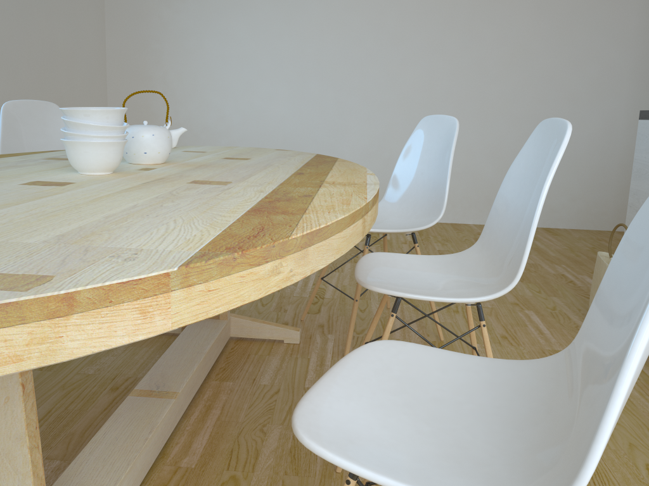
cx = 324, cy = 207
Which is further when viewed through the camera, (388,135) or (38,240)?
(388,135)

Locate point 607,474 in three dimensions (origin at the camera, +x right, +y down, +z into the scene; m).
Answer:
(0.73, 0.69, 1.44)

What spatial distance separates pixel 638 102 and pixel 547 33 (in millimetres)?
922

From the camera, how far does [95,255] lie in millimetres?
624

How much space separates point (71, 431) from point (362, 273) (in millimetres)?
915

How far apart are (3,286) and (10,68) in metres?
3.55

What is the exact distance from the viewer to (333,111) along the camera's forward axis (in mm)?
4700

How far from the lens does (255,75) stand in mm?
4696

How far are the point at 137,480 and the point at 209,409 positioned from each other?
39cm

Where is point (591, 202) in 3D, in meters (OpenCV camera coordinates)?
(2.22, -0.04, 4.67)

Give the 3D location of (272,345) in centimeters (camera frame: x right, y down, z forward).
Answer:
(-20, 53, 216)

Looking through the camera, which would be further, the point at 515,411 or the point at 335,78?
the point at 335,78

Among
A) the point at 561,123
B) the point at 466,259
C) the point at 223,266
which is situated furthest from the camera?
the point at 466,259

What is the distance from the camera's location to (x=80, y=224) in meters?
0.78

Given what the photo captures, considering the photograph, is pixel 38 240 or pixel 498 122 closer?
pixel 38 240

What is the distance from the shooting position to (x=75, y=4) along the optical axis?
13.9 ft

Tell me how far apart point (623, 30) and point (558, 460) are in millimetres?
4597

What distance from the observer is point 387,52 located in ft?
15.1

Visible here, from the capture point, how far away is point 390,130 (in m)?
4.69

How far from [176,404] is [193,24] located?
3.79 meters

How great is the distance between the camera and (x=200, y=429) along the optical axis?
158cm

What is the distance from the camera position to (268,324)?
218cm

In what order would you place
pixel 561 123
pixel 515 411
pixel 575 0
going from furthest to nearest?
pixel 575 0, pixel 561 123, pixel 515 411
